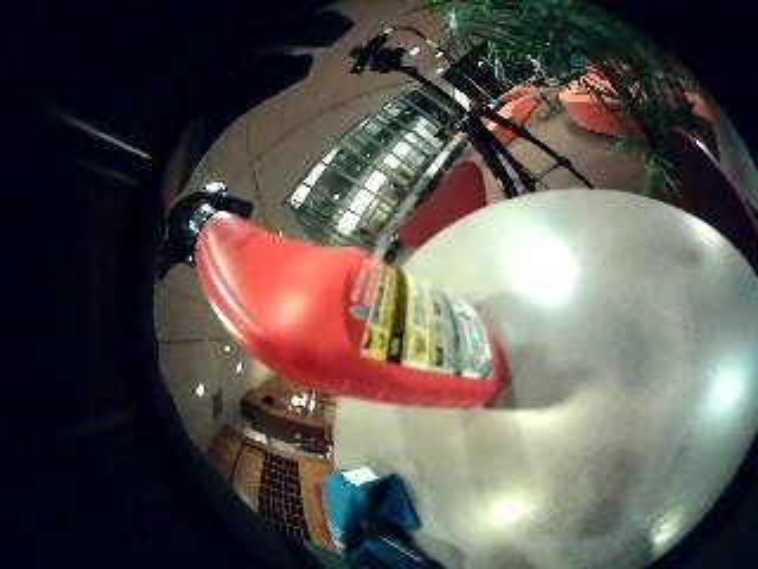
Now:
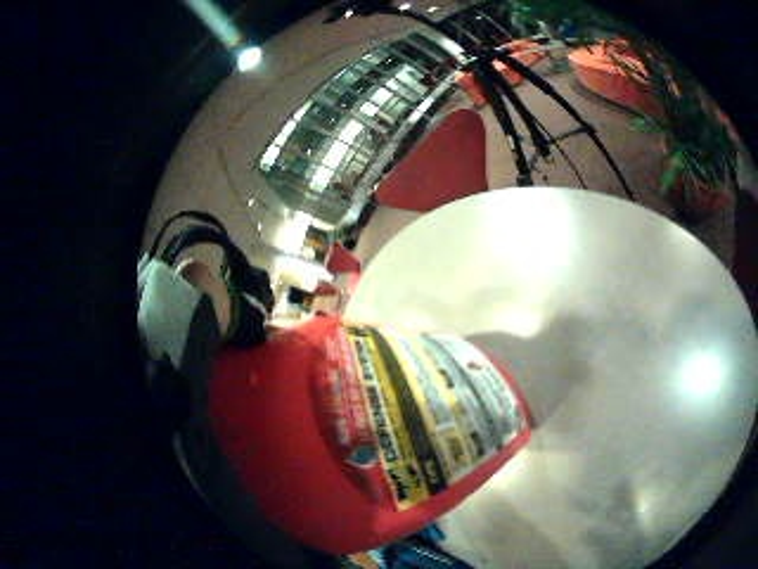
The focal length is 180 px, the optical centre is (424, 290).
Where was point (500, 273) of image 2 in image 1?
[481, 256]
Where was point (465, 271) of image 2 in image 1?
[461, 261]
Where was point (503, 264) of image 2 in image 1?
[482, 251]
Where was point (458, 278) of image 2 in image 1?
[457, 267]
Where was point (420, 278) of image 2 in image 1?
[434, 275]
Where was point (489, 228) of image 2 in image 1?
[475, 235]
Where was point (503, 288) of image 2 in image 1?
[482, 263]
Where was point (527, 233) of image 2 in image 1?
[494, 231]
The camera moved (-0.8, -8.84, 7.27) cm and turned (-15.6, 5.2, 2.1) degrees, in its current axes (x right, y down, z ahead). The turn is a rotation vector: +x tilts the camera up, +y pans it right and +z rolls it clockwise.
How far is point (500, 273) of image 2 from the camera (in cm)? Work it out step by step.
In image 1: (481, 256)
Lens distortion: small
Without the rotation = (481, 256) rotated by (15.6, -5.2, -2.1) degrees = (466, 201)
Shift in y = 201 - 273 = -72 px
Pixels from centre = 201 - 290 = -89 px
Depth = (focal length * move down - pixels from centre * move ahead) / shift = (180 * (-8.84) - (-89) * 7.27) / (-72) = (-1591.2 - (-647.03)) / (-72) = -944.17 / (-72) = 13.1 cm
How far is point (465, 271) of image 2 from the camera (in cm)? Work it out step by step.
In image 1: (461, 261)
Lens distortion: small
Without the rotation = (461, 261) rotated by (15.6, -5.2, -2.1) degrees = (445, 207)
Shift in y = 207 - 271 = -64 px
Pixels from centre = 207 - 290 = -83 px
Depth = (focal length * move down - pixels from centre * move ahead) / shift = (180 * (-8.84) - (-83) * 7.27) / (-64) = (-1591.2 - (-603.41)) / (-64) = -987.79 / (-64) = 15.4 cm
